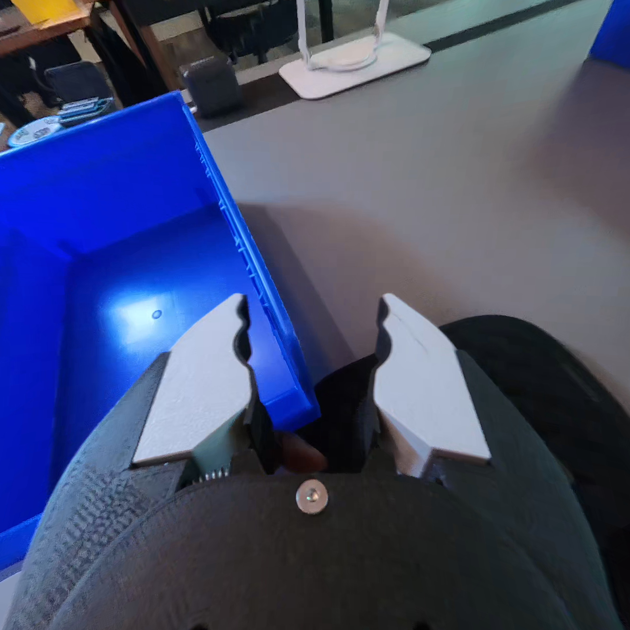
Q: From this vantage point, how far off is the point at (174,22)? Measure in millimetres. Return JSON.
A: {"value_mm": 3112}
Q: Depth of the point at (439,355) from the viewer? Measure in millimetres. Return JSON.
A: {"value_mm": 87}
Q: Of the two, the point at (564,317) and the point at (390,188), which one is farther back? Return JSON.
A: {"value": "point at (390,188)"}
